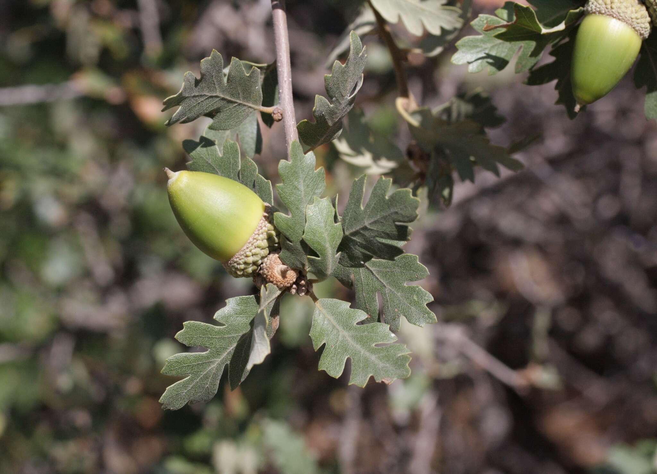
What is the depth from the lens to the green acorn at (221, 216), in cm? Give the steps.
Opposite edges: (164, 170), (270, 252)
Actual size parallel to the image plane ≈ 2.9 cm
Apparent size = √((270 - 164)² + (252 - 170)²) = 134 px
Focal length ≈ 1630 px
Depth = focal length × actual size / apparent size = 1630 × 2.9 / 134 = 35.3 cm
